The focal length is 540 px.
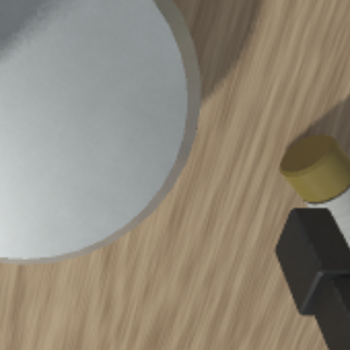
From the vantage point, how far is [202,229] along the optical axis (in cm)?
18.0

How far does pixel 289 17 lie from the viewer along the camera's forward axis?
0.523 ft

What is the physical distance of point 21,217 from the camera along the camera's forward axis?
0.130 meters

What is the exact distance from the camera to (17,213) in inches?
5.07

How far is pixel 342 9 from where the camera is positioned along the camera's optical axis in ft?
0.530

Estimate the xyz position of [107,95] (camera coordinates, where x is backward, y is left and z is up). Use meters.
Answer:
(-0.122, 0.015, 0.018)

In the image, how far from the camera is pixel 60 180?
0.128 meters

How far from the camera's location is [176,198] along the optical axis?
174mm

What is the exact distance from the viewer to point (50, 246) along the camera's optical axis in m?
0.134

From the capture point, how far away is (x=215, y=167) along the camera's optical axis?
173 mm
